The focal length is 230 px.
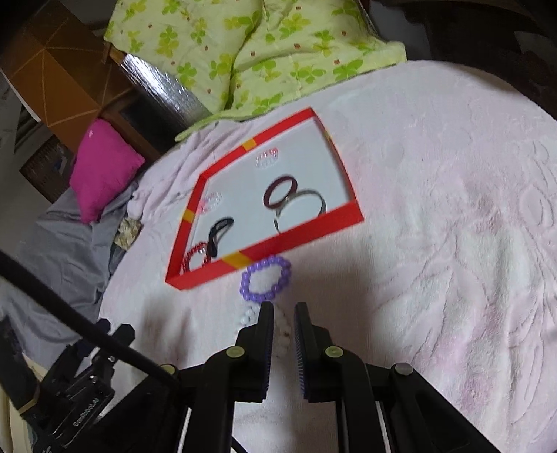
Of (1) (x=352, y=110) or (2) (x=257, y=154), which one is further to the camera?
(2) (x=257, y=154)

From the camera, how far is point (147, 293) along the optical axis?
362mm

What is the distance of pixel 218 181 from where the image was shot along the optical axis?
43.6cm

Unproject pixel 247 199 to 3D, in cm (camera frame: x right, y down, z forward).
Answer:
(-4.6, -4.0, 33.3)

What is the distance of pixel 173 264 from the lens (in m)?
0.310

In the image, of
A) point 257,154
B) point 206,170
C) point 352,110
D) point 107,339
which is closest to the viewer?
point 107,339

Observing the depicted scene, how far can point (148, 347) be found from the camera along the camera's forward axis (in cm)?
27.0

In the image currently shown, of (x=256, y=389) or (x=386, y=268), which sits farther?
(x=386, y=268)

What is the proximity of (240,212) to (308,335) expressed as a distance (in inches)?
10.02

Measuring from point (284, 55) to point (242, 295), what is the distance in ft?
2.473

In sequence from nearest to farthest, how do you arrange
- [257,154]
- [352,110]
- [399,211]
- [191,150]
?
[399,211], [352,110], [257,154], [191,150]

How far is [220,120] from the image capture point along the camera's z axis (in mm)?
630

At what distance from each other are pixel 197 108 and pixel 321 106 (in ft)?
2.366

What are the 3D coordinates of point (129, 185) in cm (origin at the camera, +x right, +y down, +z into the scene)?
(-58.3, -17.4, 74.9)

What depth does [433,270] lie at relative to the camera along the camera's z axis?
0.144 m

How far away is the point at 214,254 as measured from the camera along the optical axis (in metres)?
0.291

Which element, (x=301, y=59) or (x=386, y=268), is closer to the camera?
(x=386, y=268)

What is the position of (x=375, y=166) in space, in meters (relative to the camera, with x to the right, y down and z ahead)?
(0.112, -0.072, 0.243)

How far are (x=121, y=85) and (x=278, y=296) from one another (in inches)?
46.63

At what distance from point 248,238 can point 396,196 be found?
17.6 cm

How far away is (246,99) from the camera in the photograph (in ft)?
2.327

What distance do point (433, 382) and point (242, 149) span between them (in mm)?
450

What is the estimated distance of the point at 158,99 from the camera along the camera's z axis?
2.839ft
